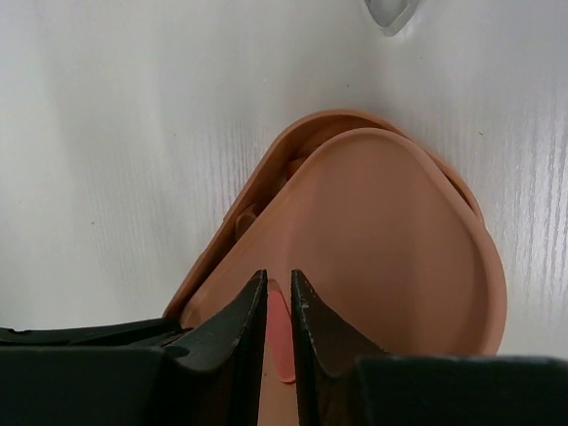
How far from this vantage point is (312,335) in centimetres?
8.5

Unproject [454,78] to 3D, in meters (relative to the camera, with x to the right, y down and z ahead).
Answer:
(0.078, -0.062, 0.176)

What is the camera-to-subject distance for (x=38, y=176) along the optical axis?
29.4 cm

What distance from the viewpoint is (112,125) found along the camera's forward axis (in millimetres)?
256

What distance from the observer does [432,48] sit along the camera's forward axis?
0.176m

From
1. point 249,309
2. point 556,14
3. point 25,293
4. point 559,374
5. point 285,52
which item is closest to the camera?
point 559,374

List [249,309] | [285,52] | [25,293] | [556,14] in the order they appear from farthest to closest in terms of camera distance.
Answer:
[25,293] → [285,52] → [556,14] → [249,309]

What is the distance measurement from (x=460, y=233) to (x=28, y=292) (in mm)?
351

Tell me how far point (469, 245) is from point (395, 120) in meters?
0.076

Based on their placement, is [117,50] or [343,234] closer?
[343,234]

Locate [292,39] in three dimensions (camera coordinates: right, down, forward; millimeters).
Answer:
(5, -90, 200)

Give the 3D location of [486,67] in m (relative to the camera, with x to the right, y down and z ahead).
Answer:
(0.090, -0.065, 0.170)

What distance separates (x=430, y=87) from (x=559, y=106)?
5.4 cm

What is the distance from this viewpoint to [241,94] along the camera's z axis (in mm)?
217

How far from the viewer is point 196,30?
0.718ft

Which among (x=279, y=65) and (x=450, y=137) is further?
(x=279, y=65)

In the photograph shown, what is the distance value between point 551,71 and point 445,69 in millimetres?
42

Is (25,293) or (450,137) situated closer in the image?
(450,137)

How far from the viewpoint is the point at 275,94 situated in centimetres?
20.9

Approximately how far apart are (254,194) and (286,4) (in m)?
0.101

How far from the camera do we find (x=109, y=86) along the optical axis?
250 millimetres

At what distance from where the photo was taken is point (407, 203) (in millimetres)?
153

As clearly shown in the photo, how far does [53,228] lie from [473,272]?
299 mm
